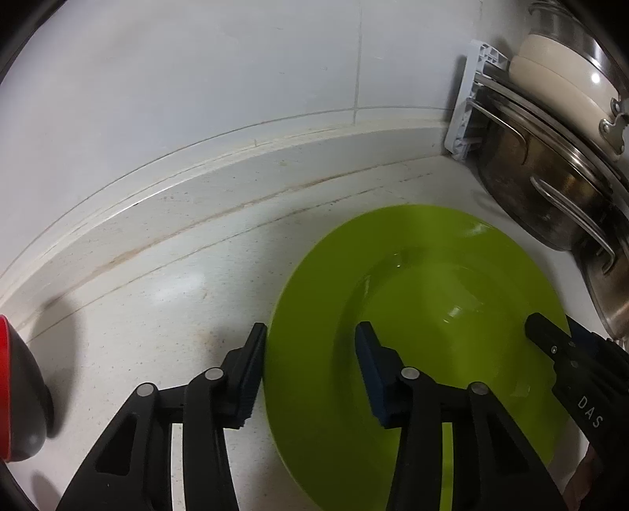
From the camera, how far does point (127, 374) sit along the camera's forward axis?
0.107 metres

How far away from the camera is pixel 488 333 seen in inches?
4.88

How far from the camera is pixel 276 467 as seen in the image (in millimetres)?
86

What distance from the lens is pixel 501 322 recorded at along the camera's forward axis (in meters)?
0.125

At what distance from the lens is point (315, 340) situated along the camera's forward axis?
112 mm

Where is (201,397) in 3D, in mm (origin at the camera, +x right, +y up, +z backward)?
(-35, -42, -63)

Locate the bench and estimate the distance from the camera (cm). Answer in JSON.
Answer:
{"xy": [157, 315], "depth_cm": 13.3}

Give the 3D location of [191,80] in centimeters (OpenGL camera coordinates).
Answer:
(-7.6, 11.8, -10.4)

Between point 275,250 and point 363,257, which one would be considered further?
point 275,250

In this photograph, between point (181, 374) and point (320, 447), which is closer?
point (320, 447)

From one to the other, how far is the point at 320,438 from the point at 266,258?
0.112m

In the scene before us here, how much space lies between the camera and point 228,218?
0.180 metres

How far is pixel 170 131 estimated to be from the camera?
0.124m

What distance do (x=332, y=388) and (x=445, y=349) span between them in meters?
0.075

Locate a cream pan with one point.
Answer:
(557, 78)

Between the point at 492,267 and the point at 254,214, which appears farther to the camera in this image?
the point at 254,214

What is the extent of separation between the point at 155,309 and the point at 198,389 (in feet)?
0.311

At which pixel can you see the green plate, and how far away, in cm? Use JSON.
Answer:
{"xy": [417, 315], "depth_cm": 13.5}

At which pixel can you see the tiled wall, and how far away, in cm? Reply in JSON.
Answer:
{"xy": [236, 98], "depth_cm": 13.0}

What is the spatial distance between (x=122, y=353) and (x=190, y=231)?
106 mm

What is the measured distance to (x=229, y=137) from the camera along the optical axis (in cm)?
15.0

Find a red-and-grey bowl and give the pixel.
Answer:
[20,393]
